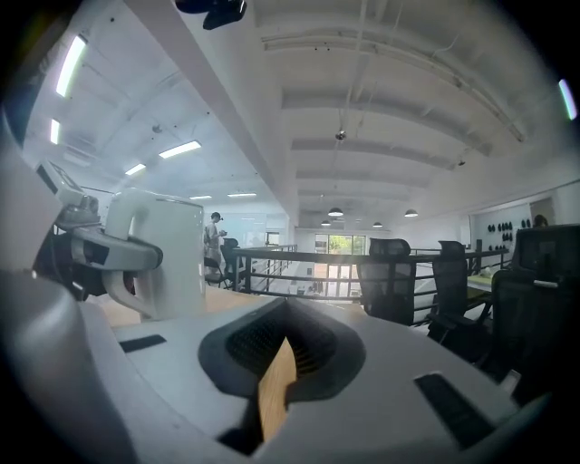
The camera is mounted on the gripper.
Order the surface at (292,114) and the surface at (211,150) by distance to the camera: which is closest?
surface at (292,114)
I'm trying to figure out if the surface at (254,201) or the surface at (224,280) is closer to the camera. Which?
surface at (224,280)
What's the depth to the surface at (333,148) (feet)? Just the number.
9.3
